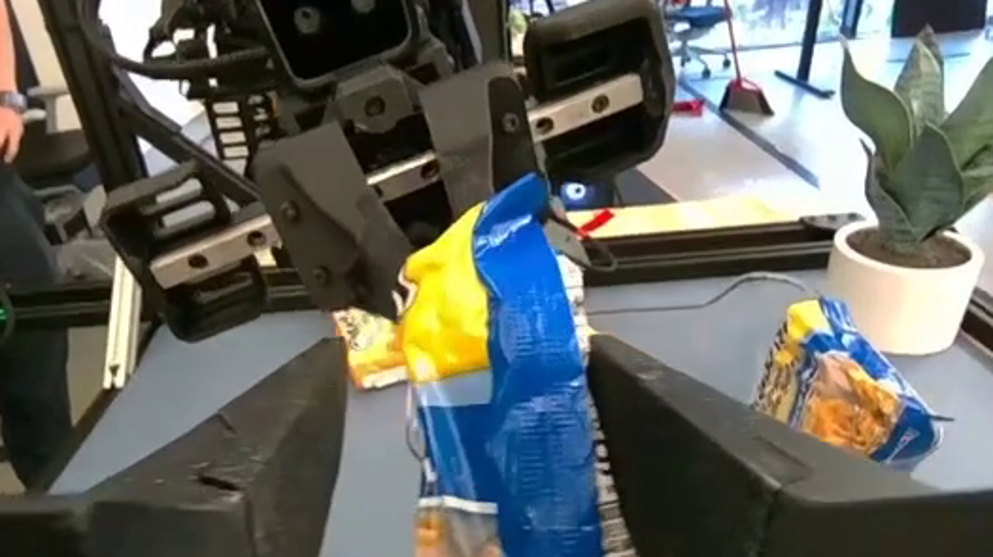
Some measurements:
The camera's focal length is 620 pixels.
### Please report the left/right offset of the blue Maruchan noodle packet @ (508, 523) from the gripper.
right 3 mm

